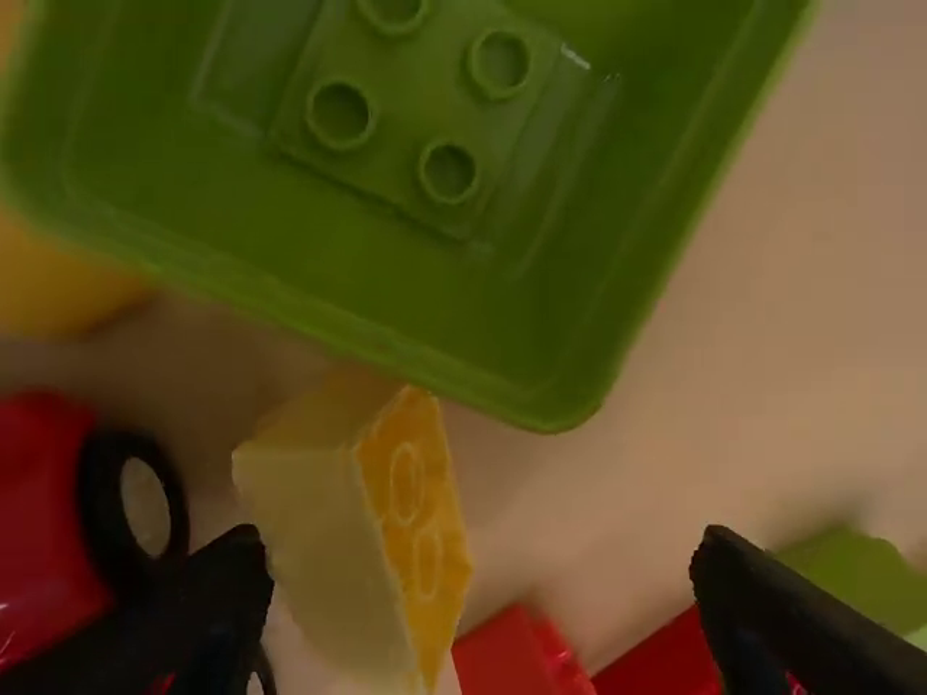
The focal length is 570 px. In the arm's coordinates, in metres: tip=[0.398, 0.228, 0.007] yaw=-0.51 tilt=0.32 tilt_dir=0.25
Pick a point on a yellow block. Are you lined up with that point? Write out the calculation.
Yellow block: pixel (422, 506)
Where the gripper would land: (474, 547)
Offset right in the image ≈ -0.009 m
Offset up in the image ≈ 0.012 m
Image right, in the arm's axes = (cos(yaw), sin(yaw)) = (cos(-0.51), sin(-0.51)) = (0.873, -0.488)
Image up, in the arm's axes = (-sin(yaw), cos(yaw)) = (0.488, 0.873)
Move = offset right × image right + offset up × image up = -0.009 × (0.873, -0.488) + 0.012 × (0.488, 0.873) = (-0.002, 0.015) m
Target = tip + move = (0.398, 0.228) + (-0.002, 0.015) = (0.396, 0.243) m
Distance to move = √((-0.002)² + 0.015²) = 0.015 m
Lined up (within 0.02 m)? 0.015 < 0.02, so yes
